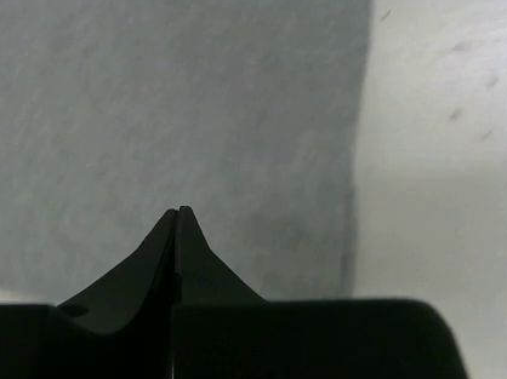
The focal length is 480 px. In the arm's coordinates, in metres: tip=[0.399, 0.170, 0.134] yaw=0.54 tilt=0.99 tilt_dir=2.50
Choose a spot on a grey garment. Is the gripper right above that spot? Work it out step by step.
Grey garment: at (124, 64)
Going straight down, the gripper lands at: (295, 195)
Offset right in the image ~ -0.106 m
Offset up in the image ~ 0.079 m
Image right, in the arm's axes = (cos(yaw), sin(yaw)) = (cos(0.54), sin(0.54)) = (0.858, 0.514)
Image up, in the arm's axes = (-sin(yaw), cos(yaw)) = (-0.514, 0.858)
Move = offset right * image right + offset up * image up = -0.106 * (0.858, 0.514) + 0.079 * (-0.514, 0.858) = (-0.132, 0.013) m
Goal = tip + move = (0.399, 0.170) + (-0.132, 0.013) = (0.267, 0.183) m
Distance to move = sqrt((-0.132)**2 + 0.013**2) = 0.133 m
Lined up (within 0.02 m)? 0.133 >= 0.02, so no
